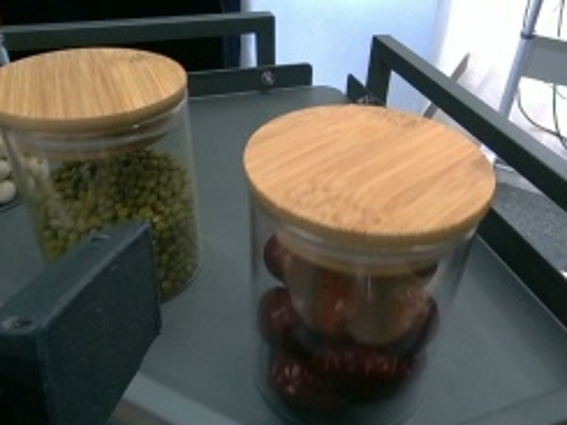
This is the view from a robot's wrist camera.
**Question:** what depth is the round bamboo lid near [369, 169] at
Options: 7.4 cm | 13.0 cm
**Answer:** 13.0 cm

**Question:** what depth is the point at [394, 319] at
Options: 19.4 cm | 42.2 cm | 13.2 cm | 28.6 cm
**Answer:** 13.2 cm

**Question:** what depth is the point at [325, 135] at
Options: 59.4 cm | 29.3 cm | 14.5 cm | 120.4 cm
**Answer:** 14.5 cm

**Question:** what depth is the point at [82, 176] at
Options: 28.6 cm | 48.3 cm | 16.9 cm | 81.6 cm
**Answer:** 16.9 cm

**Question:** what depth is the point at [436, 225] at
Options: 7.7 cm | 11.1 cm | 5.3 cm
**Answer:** 11.1 cm

